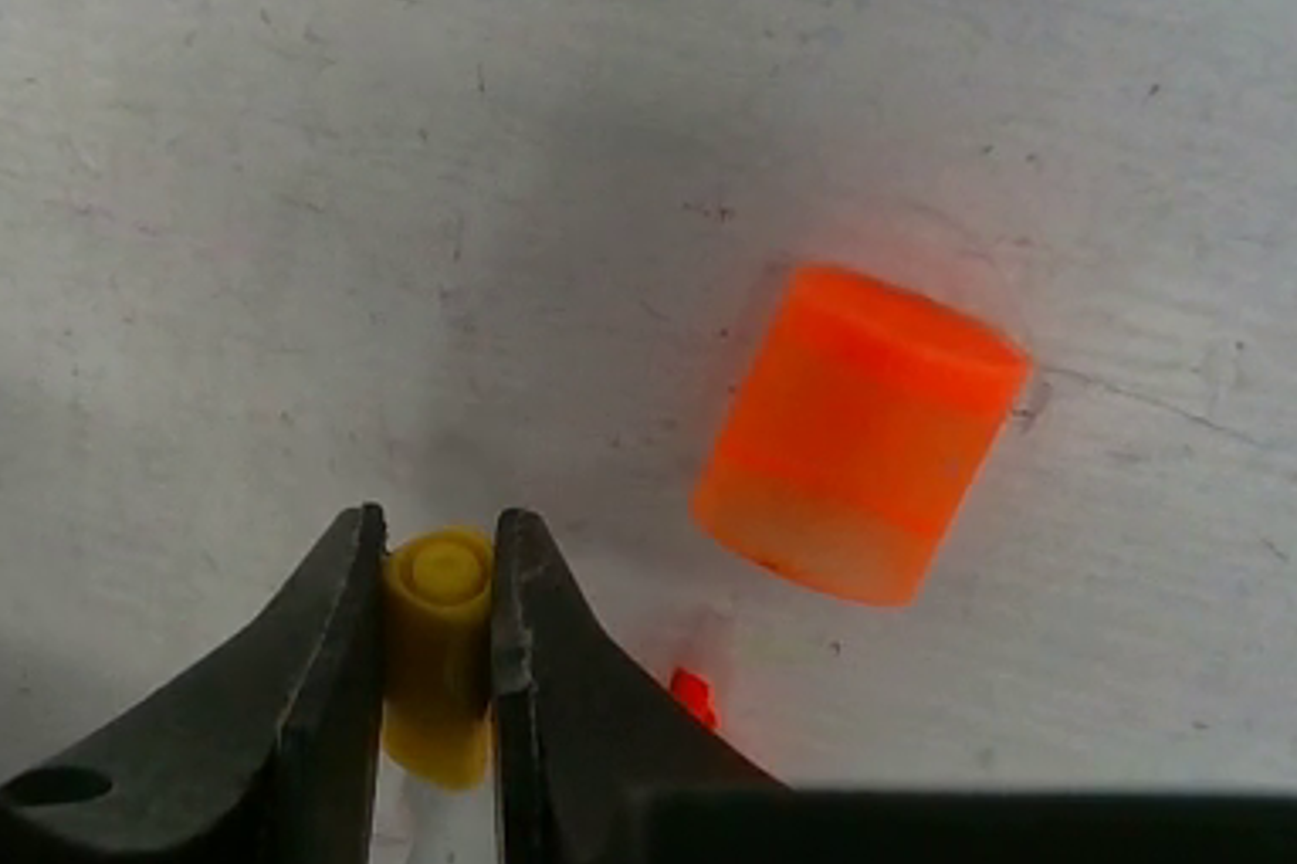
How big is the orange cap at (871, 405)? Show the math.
True size: about 3.3 cm
Opposite edges: (787, 573), (925, 298)
Size in pixels = sqrt((925 - 787)^2 + (573 - 298)^2) = 308 px
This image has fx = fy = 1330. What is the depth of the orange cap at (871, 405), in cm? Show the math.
Distance from the camera = focal length * true size / size in pixels = 1330 * 3.3 / 308 = 14.2 cm
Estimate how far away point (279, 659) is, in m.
0.100
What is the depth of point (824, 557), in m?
0.143
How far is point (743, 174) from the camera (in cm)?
14.3
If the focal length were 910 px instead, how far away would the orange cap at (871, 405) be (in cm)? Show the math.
Distance from the camera = focal length * true size / size in pixels = 910 * 3.3 / 308 = 9.8 cm
